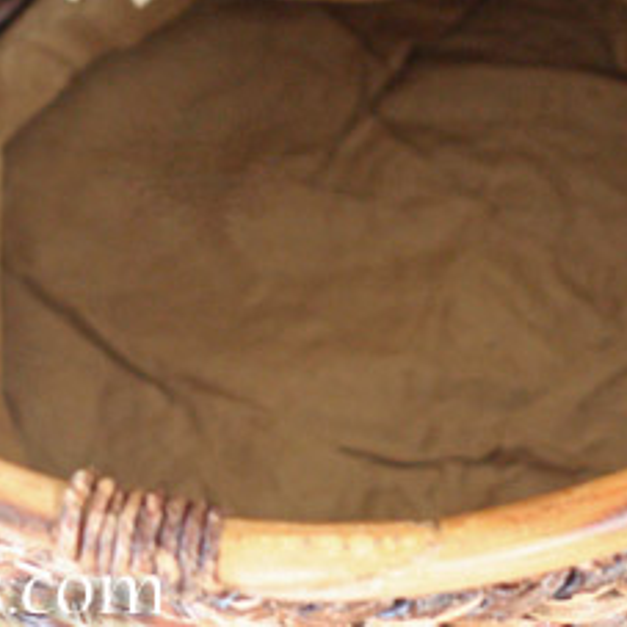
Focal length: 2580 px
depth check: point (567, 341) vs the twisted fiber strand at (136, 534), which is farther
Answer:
Point (567, 341).
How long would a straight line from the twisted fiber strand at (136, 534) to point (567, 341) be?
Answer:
0.46 meters.
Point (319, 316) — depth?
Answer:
1.33 meters.
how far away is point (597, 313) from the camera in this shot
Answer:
1.31 meters.
